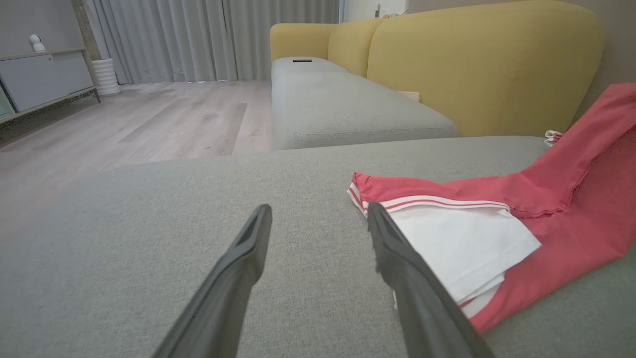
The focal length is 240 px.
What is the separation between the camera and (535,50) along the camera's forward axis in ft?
1.922

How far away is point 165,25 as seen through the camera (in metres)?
3.004

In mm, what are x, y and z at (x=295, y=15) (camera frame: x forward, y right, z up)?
(3225, -292, 2359)

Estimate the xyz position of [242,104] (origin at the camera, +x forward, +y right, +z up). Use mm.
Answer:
(2306, -713, 815)

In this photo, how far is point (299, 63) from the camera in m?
1.834

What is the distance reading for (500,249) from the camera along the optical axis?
216mm

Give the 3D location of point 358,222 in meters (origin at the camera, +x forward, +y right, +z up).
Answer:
(0.275, 0.047, -0.037)

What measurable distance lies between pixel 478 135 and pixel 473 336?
2.824 feet

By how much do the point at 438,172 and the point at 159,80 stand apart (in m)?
4.078

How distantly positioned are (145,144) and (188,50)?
2.470 m

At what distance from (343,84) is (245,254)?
1140 mm

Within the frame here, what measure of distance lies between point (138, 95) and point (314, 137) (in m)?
2.941

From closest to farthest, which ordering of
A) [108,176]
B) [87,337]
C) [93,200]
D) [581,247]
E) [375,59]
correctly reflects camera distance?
1. [87,337]
2. [581,247]
3. [93,200]
4. [108,176]
5. [375,59]

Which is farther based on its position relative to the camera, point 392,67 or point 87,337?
point 392,67

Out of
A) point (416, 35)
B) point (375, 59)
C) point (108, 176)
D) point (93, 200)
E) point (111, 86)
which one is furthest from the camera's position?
point (111, 86)

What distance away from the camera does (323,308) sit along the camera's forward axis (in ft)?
0.648

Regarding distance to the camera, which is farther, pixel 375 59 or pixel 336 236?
pixel 375 59

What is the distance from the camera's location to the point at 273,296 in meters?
0.205

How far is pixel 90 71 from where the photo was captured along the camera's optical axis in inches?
87.80

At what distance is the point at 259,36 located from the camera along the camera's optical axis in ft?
10.748

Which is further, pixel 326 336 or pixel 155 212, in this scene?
pixel 155 212

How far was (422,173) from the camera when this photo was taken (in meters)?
0.364

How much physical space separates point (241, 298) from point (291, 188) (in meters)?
0.263
